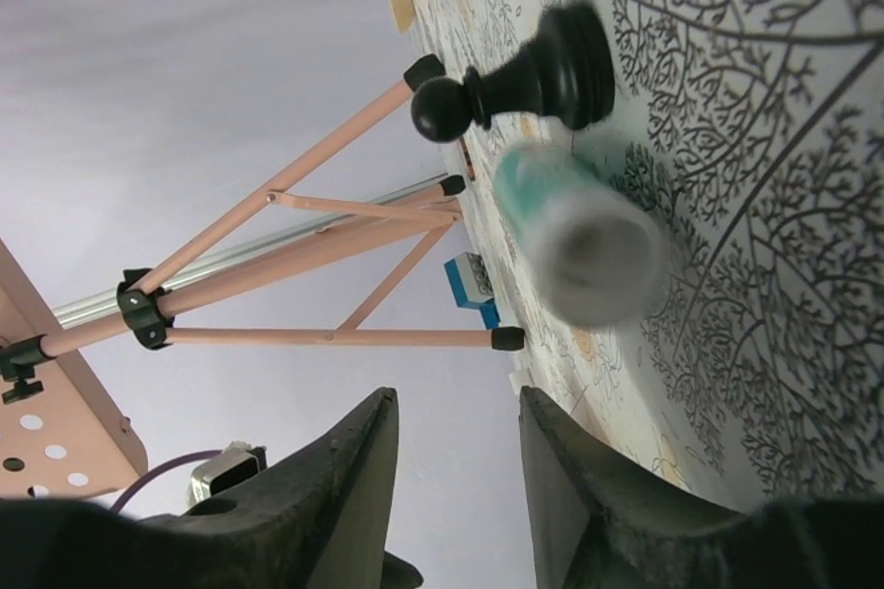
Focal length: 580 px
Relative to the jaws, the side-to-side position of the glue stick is 2 centimetres right.
